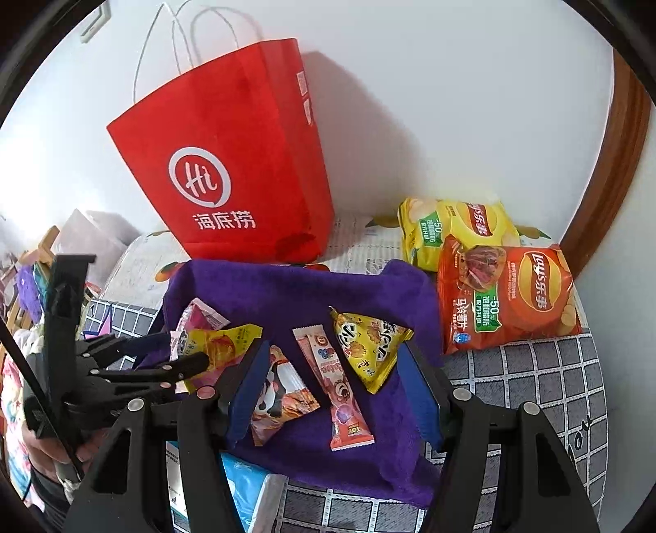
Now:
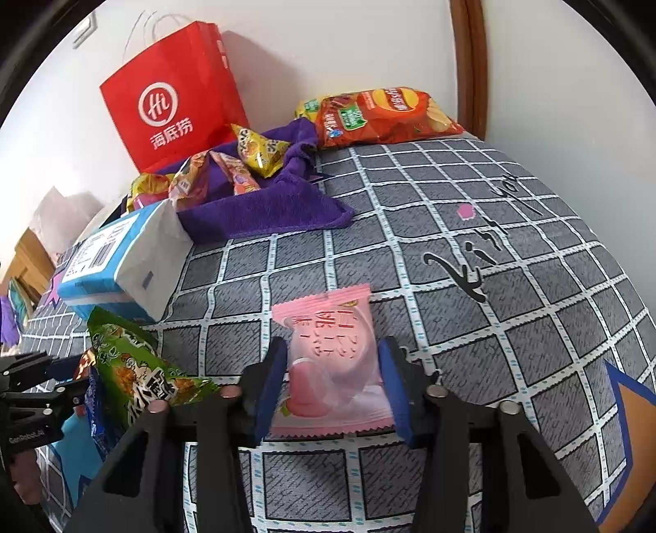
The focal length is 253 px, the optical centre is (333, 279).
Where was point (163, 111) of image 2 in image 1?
[209, 191]
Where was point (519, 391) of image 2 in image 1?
out of view
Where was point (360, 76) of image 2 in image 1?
[489, 170]
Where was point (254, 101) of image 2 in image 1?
[343, 170]
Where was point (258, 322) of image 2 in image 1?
out of view
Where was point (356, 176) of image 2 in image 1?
hidden
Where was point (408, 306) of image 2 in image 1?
out of view
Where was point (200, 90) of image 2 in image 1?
[268, 178]
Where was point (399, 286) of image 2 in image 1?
out of view
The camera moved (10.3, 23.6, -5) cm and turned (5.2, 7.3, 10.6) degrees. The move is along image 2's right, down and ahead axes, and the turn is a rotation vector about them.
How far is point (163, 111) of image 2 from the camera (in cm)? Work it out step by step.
Match in image 1: (209, 191)
Lens distortion: too large to triangulate
Estimated depth ~ 28.0 cm
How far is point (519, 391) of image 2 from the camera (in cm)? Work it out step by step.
Match in image 1: out of view, so can't triangulate
Estimated depth ~ 8.6 cm
